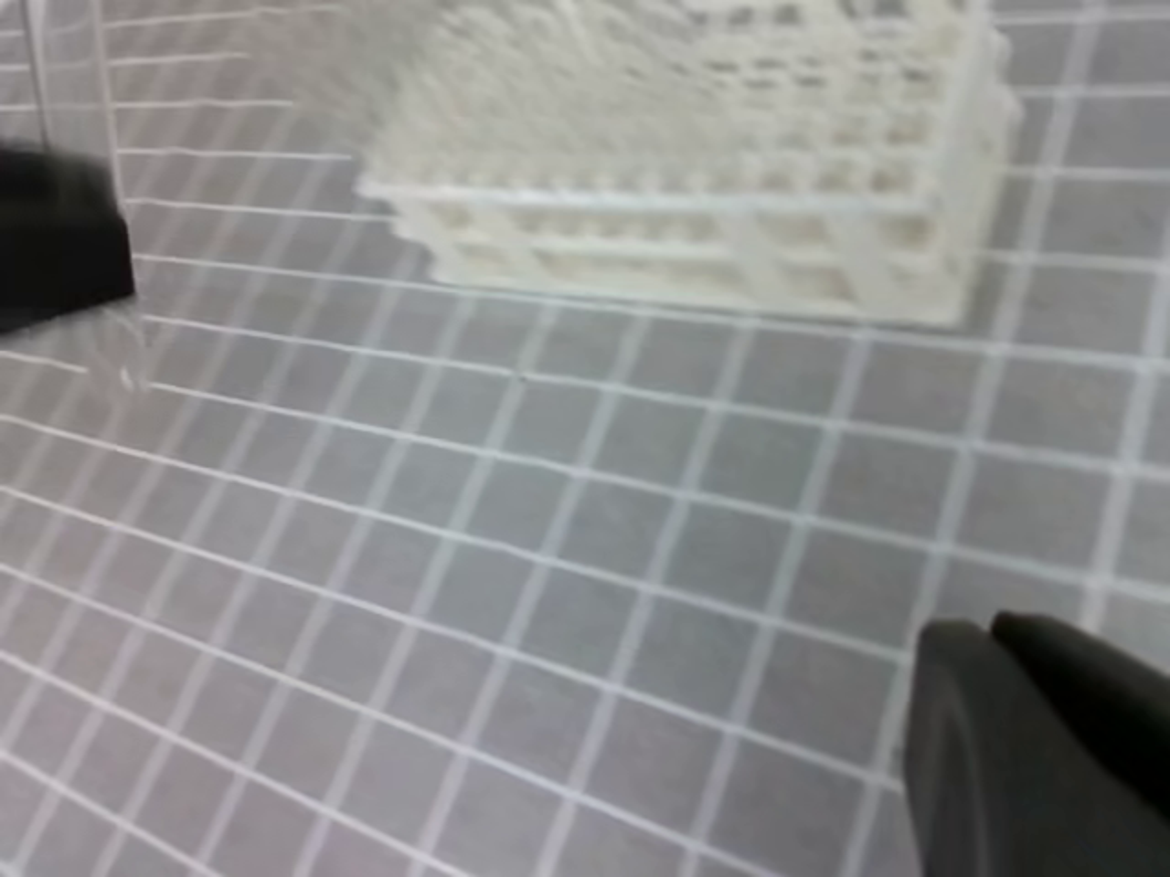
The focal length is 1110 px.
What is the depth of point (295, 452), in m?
0.499
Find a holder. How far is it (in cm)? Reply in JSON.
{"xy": [732, 203], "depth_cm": 37.3}
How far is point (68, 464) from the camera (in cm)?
56.0
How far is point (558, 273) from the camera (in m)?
0.463
